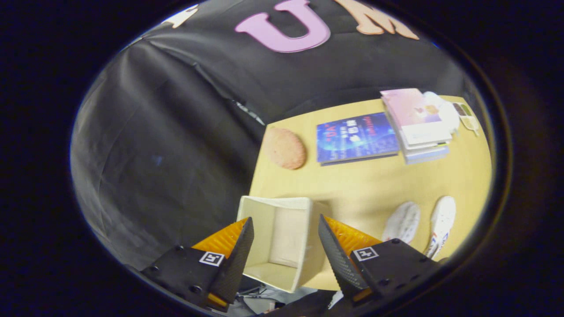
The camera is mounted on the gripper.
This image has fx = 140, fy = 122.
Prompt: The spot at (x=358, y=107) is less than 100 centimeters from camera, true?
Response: Yes.

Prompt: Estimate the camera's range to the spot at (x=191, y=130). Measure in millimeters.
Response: 494

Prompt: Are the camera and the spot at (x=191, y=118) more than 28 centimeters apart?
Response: Yes.

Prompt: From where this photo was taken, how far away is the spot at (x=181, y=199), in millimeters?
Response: 443

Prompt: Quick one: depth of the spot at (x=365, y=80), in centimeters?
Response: 46.0

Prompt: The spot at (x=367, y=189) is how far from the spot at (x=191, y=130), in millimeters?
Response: 693

